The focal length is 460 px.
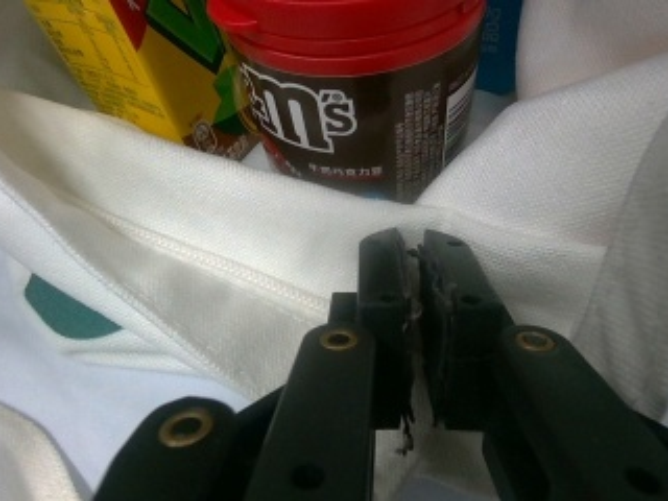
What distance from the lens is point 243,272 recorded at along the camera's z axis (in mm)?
120

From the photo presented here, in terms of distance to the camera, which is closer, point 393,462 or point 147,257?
point 393,462

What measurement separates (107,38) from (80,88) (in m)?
0.067

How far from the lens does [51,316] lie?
0.139 m

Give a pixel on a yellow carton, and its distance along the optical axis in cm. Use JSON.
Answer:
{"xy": [120, 63], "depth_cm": 12.9}

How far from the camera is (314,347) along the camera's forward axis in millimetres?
67

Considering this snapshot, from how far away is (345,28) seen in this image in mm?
86

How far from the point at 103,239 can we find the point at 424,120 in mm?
88

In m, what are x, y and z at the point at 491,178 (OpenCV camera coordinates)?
(0.037, -0.017, 0.103)

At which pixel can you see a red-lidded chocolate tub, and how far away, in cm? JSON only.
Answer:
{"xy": [362, 103], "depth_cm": 10.0}

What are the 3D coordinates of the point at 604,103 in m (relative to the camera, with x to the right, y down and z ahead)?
(0.057, -0.031, 0.091)

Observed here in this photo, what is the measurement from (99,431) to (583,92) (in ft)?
0.461

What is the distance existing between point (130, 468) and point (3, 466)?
0.280 feet

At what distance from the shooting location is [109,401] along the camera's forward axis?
0.404 feet

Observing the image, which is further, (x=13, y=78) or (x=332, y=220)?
(x=13, y=78)

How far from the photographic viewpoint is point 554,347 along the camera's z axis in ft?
0.214

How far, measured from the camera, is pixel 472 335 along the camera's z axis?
2.81 inches

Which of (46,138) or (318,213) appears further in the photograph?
(46,138)

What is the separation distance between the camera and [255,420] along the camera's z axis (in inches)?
2.55
